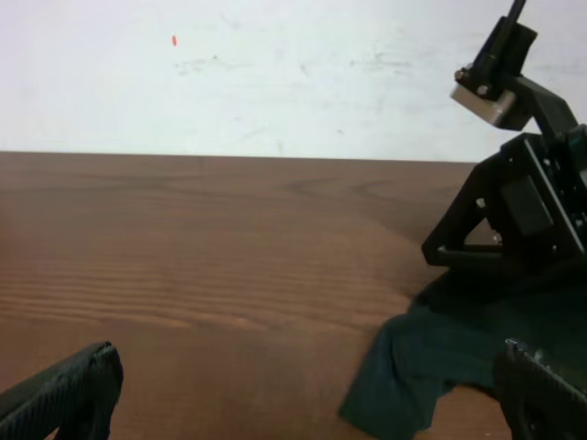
Operator: How far away does the point at x=321, y=204 sit from the point where this was shot (centimetres)? Reply in plain English.
Robot: The estimated depth of the point at x=321, y=204 from the camera is 48 cm.
Operator: Does the point at x=521, y=214 sit beyond the 9 cm mark from the camera?
Robot: yes
Operator: how much further back is the point at x=440, y=34 compared to the point at x=32, y=367
Report lengths in centimetres. Reply in plain English.
Robot: The front-to-back separation from the point at x=32, y=367 back to the point at x=440, y=34 is 21 cm.
Operator: How distant is the point at x=521, y=214 from the point at x=321, y=204 (centimetres)? Reply in plain English.
Robot: From the point at x=321, y=204 to the point at x=521, y=214 it is 30 cm.
Operator: For this image, determine the depth of the point at x=60, y=410. Report lengths in centimetres. Reply in plain English.
Robot: Along the camera's viewing axis, the point at x=60, y=410 is 7 cm out.
Operator: What's the distance from my viewpoint to the point at x=515, y=292 (centimetres)? Reply in plain English.
Robot: The z-distance from the camera to the point at x=515, y=292 is 34 cm.
